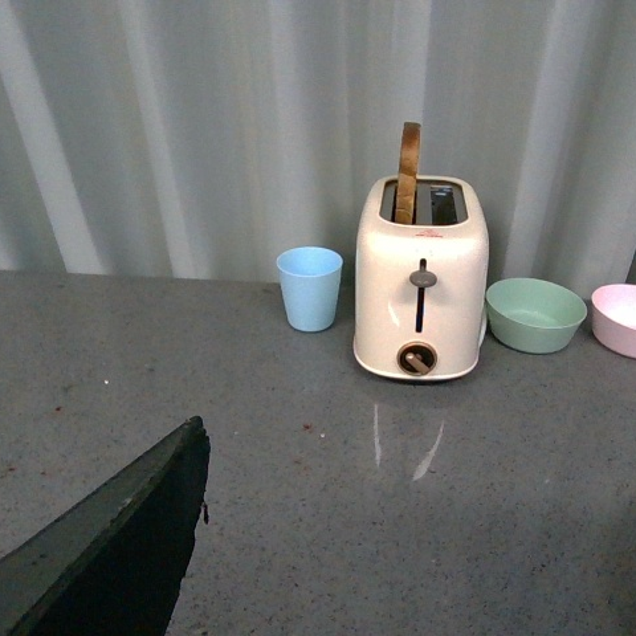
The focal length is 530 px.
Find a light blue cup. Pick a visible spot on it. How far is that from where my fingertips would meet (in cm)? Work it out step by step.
Where the fingertips would meet: pixel (423, 437), depth ≈ 10.2 cm
Light blue cup: pixel (312, 297), depth ≈ 61.4 cm
Ahead = object depth − fingertip depth = 61.4 − 10.2 = 51.2 cm
Right of the fingertips ≈ -8.4 cm
Down from the fingertips ≈ -5.4 cm
Distance = √(ahead² + right² + down²) = √(51.2² + (-8.4)² + (-5.4)²) = 52.2 cm
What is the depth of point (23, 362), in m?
0.58
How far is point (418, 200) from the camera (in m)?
0.60
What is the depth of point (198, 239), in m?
0.73
